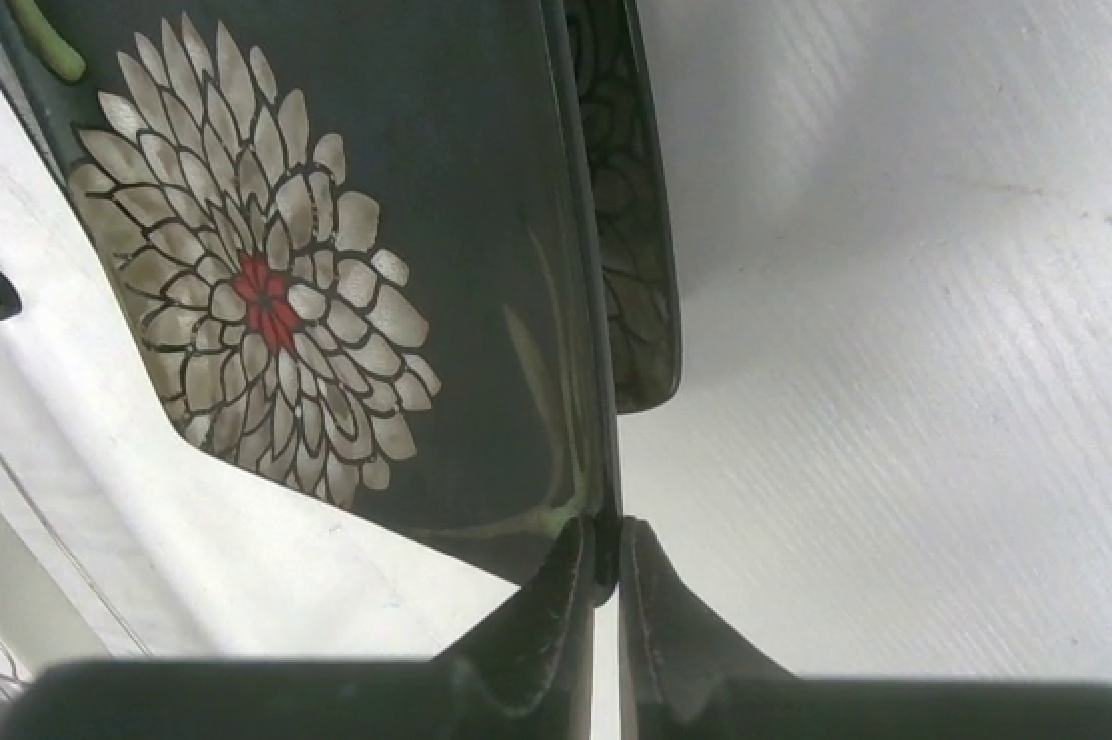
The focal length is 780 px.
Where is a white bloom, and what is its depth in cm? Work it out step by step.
Position in the image: (278, 328)
Edge pixels: (146, 39), (357, 489)
Apparent size = √((357 - 146)² + (489 - 39)²) = 497 px
Physical size ≈ 11.8 cm
Depth = focal length × physical size / apparent size = 780 × 11.8 / 497 = 18.5 cm
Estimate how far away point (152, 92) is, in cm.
18.8
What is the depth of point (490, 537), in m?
0.187
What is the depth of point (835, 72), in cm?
15.5
